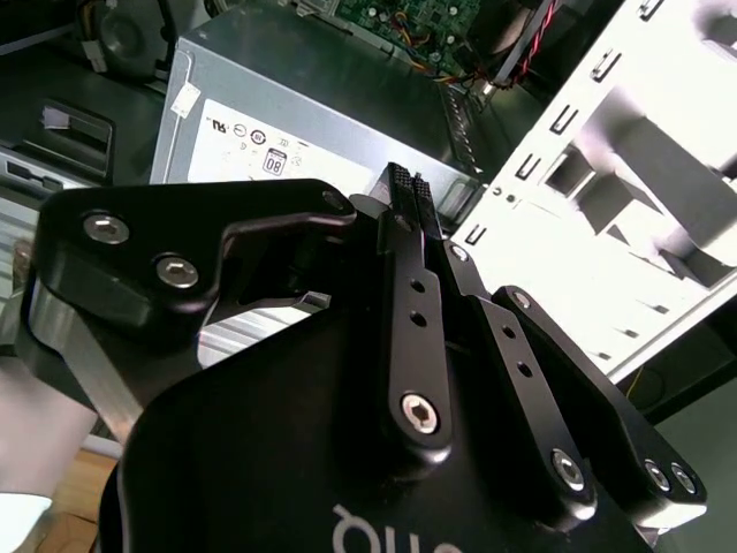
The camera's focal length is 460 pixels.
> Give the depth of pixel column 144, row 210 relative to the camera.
The depth is 83 millimetres.
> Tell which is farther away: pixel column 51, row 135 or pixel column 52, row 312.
Pixel column 51, row 135 is further.
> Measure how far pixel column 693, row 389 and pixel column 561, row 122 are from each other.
~2026 millimetres
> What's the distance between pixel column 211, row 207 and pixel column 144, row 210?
Around 13 millimetres.
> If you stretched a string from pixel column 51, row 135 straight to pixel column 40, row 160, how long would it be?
13 millimetres
